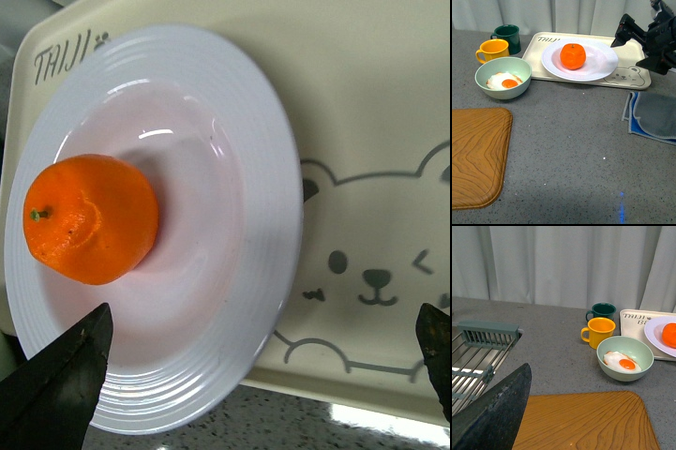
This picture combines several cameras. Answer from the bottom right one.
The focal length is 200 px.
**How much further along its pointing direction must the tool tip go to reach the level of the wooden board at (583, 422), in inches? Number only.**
6.0

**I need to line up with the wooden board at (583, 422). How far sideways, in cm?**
left: 2.8

